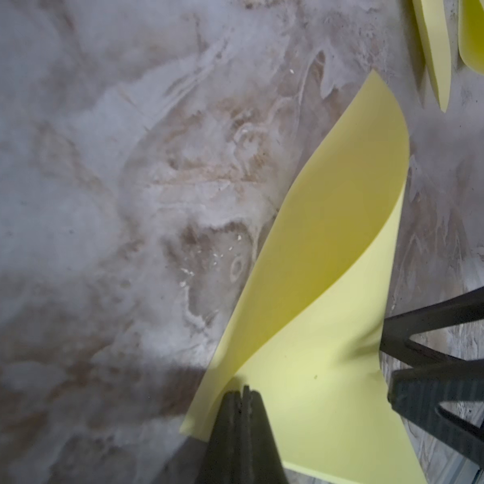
The planar move that aligns the end effector with the yellow paper near (299, 343) is 2.2 cm to the right and 0.9 cm up.
Along the gripper's pointing direction, the yellow paper near (299, 343) lies ahead of the fingertips by 1.6 cm.
